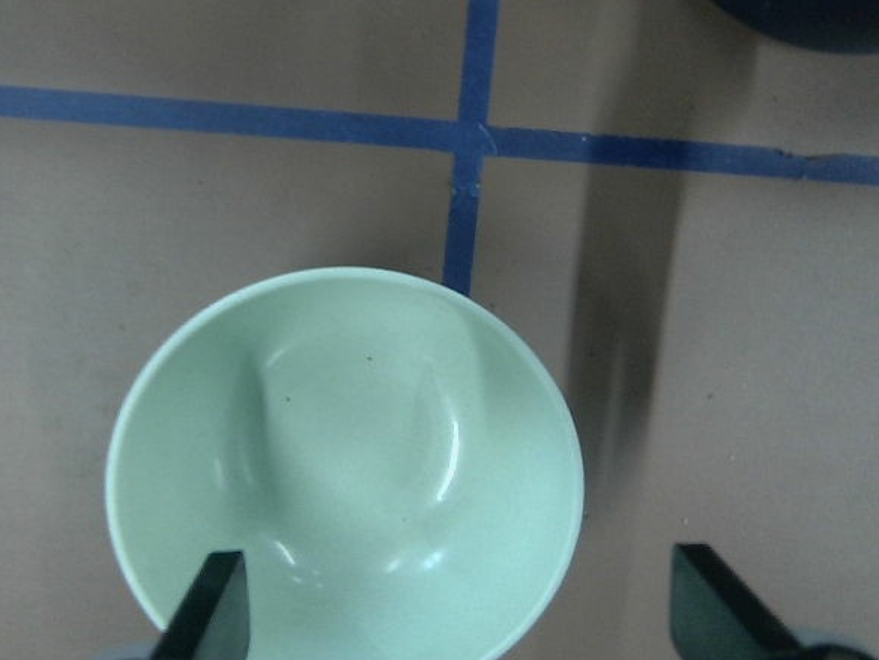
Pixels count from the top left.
(1) Need to align with the green bowl located at (350,427): what's my horizontal and vertical correction? No need to be exact.
Solution: left 31 mm and up 9 mm
(2) how far till the fingertips are even with the green bowl located at (350,427)
No need to be exact.
Solution: about 90 mm
